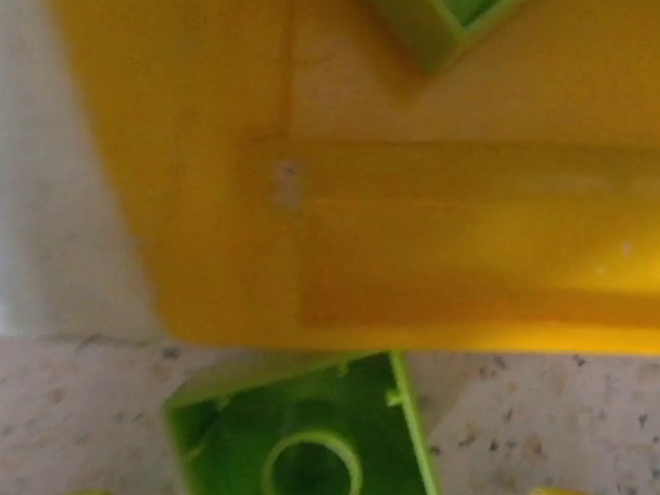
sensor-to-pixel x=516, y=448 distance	10.1 cm.
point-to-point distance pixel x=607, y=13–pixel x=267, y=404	7.7 cm.
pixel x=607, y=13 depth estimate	9.6 cm.
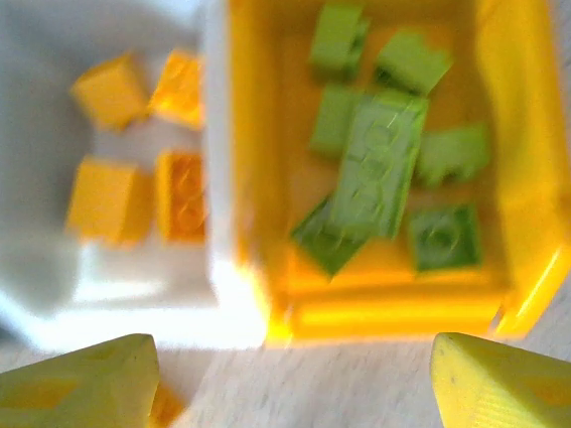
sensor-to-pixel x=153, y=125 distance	23.8 cm.
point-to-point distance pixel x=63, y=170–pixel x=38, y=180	2.0 cm.
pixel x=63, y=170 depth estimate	21.7 cm.
